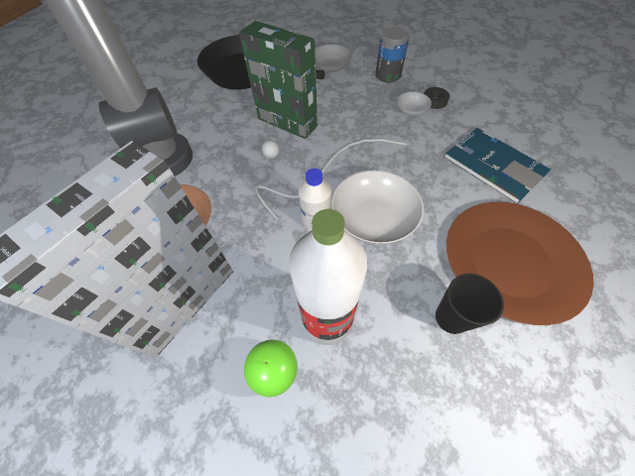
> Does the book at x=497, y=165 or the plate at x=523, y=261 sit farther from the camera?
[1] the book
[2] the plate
[1] the book
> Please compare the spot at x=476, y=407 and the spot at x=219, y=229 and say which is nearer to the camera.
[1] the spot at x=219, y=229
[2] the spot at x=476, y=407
[2] the spot at x=476, y=407
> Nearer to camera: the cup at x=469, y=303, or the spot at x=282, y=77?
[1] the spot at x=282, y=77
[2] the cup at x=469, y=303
[2] the cup at x=469, y=303
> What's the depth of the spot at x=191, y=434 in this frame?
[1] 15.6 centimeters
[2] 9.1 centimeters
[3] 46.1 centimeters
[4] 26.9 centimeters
[3] 46.1 centimeters
